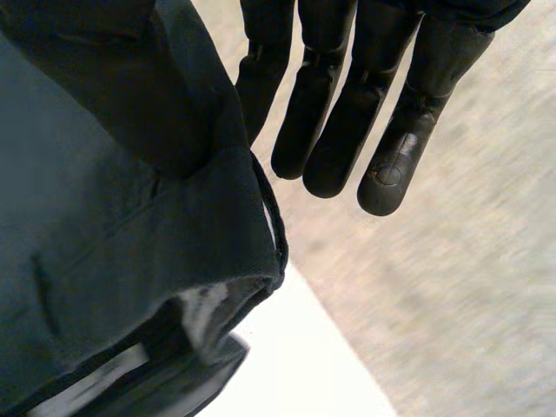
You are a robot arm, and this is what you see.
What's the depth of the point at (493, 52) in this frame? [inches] 22 in
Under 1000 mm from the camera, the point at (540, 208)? yes
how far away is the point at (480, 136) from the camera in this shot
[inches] 22 in
